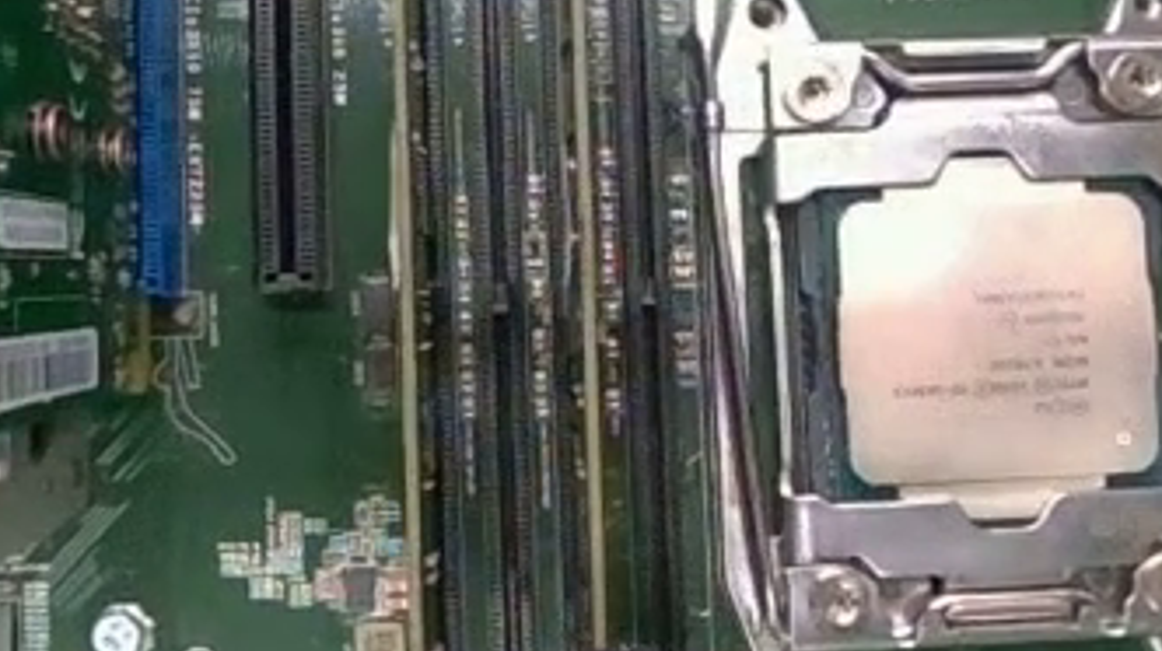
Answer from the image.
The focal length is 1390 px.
How far should the jaws open to grab the processor at 988,341?

approximately 1.7 inches

Not the pixel distance, the real one: how far is the ram at 586,204 from the processor at 988,341?

approximately 2.3 inches

Estimate the camera's range to the processor at 988,341.

approximately 7.4 inches

